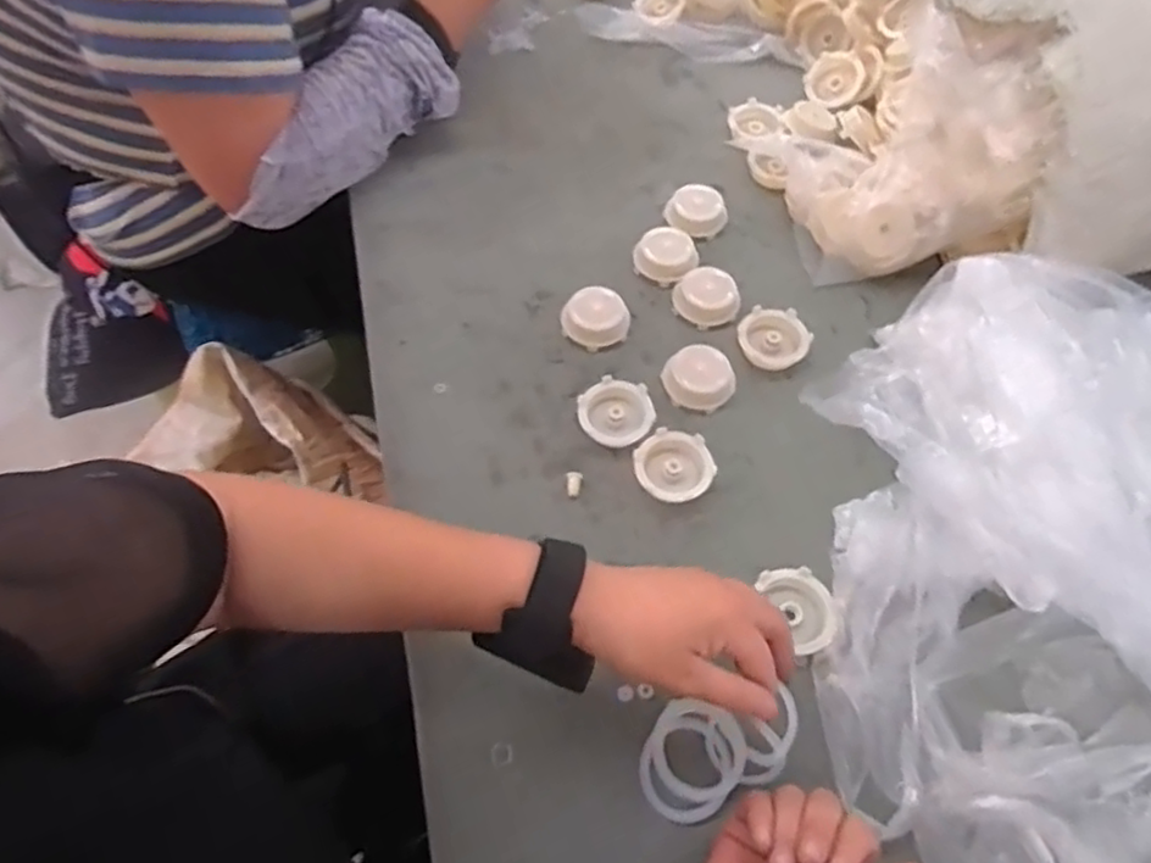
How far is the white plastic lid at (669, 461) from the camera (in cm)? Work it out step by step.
Edge pixels: (633, 466), (717, 466)
Physical size: about 6.0 cm
Size in pixels = 717 - 633 = 84 px
Focal length: about 770 px
Depth = focal length * physical size / size in pixels = 770 * 6.0 / 84 = 55.0 cm
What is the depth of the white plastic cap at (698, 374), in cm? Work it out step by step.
Edge pixels: (661, 378), (735, 378)
Physical size: about 5.7 cm
Size in pixels = 735 - 661 = 74 px
Depth = focal length * physical size / size in pixels = 770 * 5.7 / 74 = 59.3 cm
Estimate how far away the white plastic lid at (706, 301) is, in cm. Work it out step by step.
Edge pixels: (671, 297), (740, 297)
Physical size: about 5.6 cm
Size in pixels = 740 - 671 = 69 px
Depth = focal length * physical size / size in pixels = 770 * 5.6 / 69 = 62.5 cm
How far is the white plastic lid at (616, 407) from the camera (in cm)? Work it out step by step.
Edge pixels: (576, 413), (656, 413)
Physical size: about 5.9 cm
Size in pixels = 656 - 576 = 80 px
Depth = focal length * physical size / size in pixels = 770 * 5.9 / 80 = 56.8 cm
